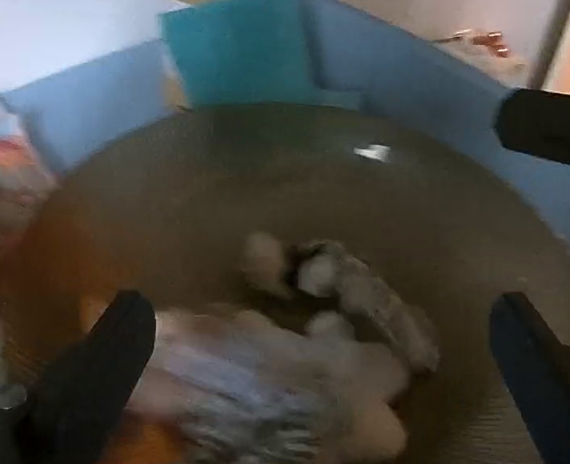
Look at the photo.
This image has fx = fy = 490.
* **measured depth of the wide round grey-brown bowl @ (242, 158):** 11.5 in.
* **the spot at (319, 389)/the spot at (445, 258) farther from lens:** The spot at (445, 258).
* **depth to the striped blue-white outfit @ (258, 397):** 7.7 in.
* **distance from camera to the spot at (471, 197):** 11.3 in.
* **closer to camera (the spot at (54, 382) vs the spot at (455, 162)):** The spot at (54, 382).
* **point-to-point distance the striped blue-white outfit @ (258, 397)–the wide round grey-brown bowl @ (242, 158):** 5.9 in.
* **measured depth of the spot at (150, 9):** 18.1 in.
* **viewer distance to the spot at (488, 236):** 10.8 in.
